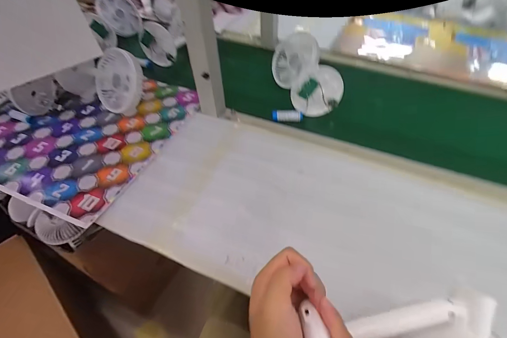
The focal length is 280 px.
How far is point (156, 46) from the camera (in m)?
0.725
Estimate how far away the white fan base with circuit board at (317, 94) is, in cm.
60.3
